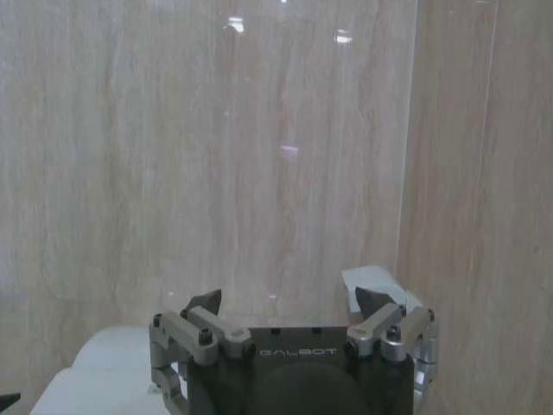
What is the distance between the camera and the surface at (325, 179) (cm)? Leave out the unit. 66.2
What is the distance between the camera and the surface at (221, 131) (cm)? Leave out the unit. 65.0
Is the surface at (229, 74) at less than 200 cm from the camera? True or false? True
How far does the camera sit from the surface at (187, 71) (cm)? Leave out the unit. 64.0
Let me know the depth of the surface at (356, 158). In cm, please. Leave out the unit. 66.1
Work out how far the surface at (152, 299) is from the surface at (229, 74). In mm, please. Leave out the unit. 442
